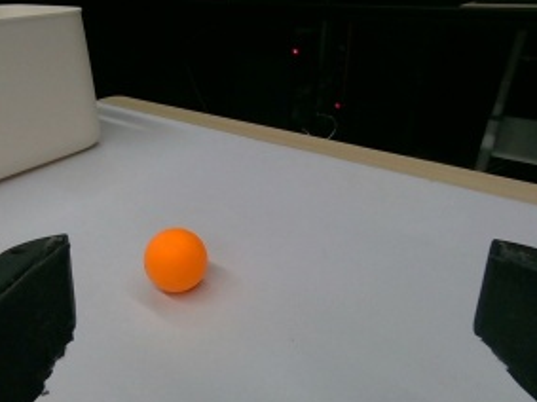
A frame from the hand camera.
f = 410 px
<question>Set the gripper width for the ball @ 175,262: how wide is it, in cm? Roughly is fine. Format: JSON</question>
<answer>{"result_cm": 4}</answer>
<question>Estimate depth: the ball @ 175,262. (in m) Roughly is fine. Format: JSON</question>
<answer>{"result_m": 0.24}</answer>
